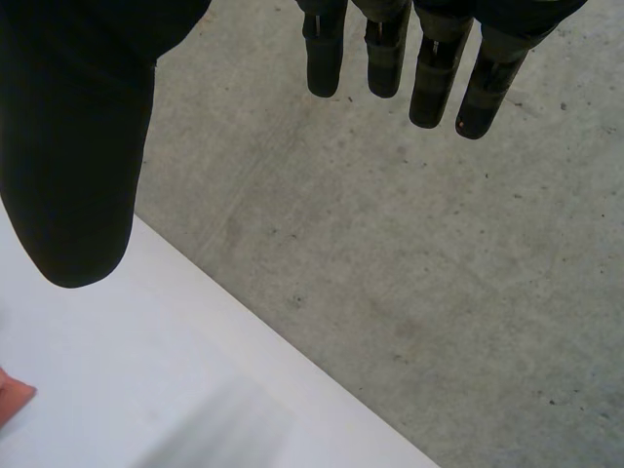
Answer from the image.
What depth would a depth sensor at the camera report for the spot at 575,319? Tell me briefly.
About 23.6 inches.
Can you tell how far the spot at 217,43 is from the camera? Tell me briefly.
It's about 28.8 inches away.
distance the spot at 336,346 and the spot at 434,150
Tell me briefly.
I get 15.1 inches.
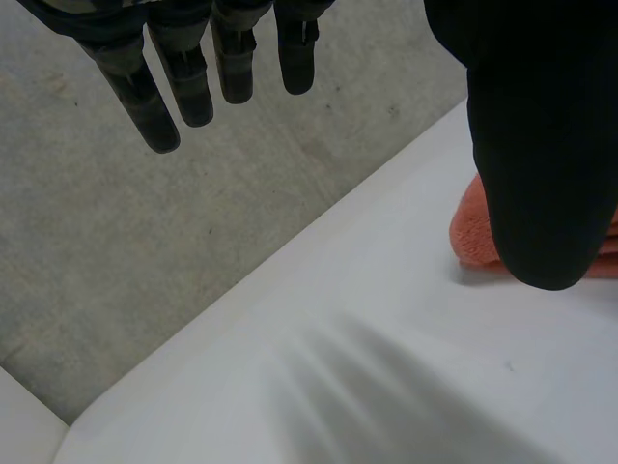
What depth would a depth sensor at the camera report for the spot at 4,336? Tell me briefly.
About 21.9 inches.
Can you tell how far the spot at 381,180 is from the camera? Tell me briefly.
It's about 25.5 inches away.
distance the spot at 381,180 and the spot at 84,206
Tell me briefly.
I get 18.8 inches.
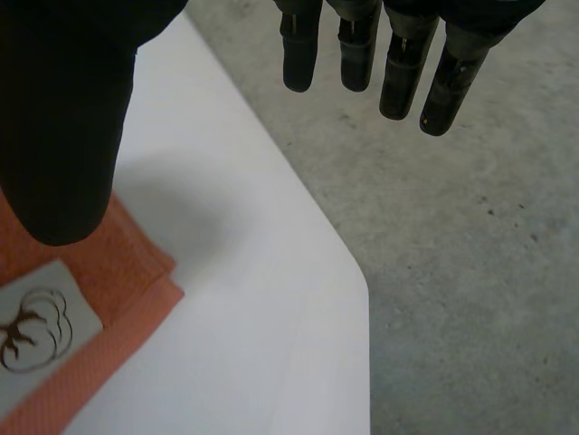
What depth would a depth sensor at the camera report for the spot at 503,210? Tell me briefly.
About 19.9 inches.
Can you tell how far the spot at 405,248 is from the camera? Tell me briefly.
It's about 22.0 inches away.
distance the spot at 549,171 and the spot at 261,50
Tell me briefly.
I get 16.8 inches.
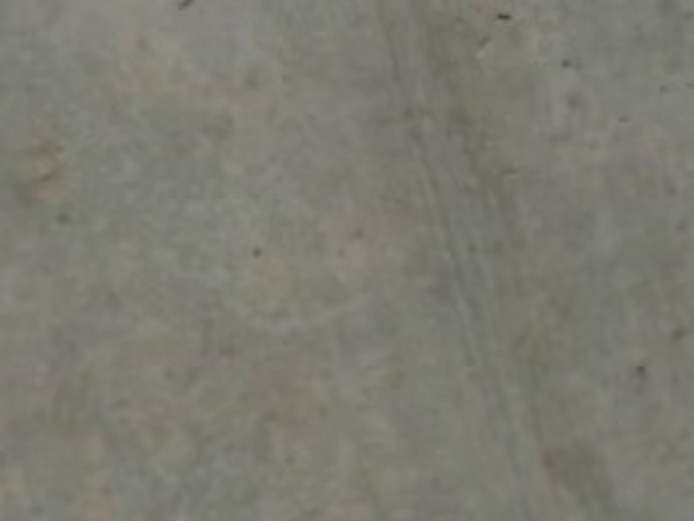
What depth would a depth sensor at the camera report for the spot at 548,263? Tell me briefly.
About 28.3 inches.
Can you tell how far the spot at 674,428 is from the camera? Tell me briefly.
It's about 29.1 inches away.
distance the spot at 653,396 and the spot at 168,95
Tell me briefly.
I get 15.7 inches.
